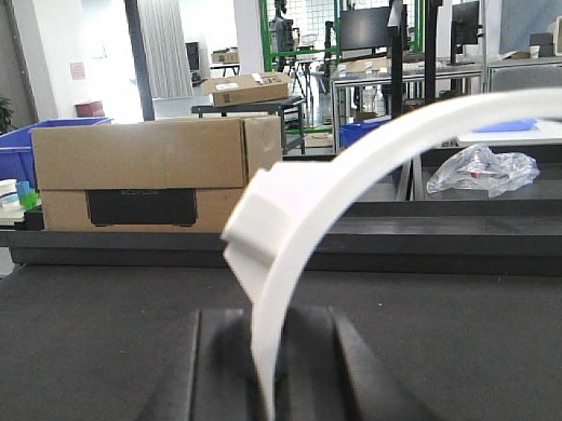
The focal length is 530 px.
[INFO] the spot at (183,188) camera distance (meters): 1.018
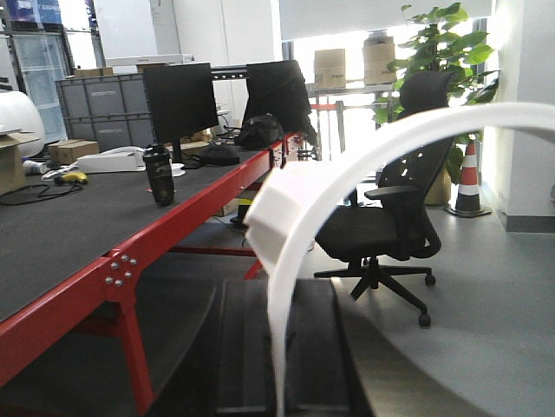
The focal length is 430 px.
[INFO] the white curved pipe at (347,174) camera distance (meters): 0.087
